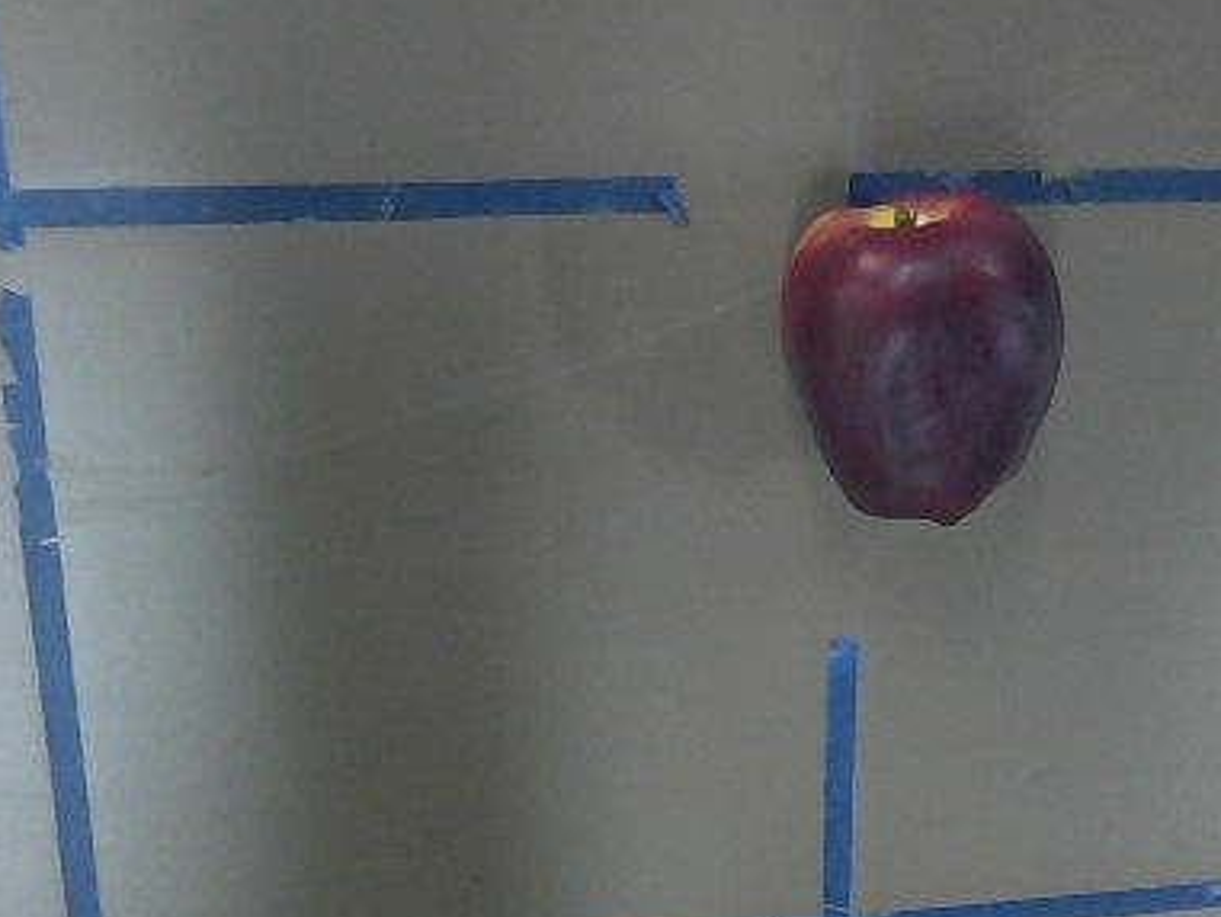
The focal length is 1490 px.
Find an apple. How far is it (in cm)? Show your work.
Location: (924, 302)
Edges: (922, 197), (922, 517)
Size in the image = 517 - 197 = 320 px
Actual size: about 8.6 cm
Distance from the camera = focal length * actual size / size in the image = 1490 * 8.6 / 320 = 40.0 cm
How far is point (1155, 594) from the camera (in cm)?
48.2
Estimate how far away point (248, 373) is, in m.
0.42
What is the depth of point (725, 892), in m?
0.49
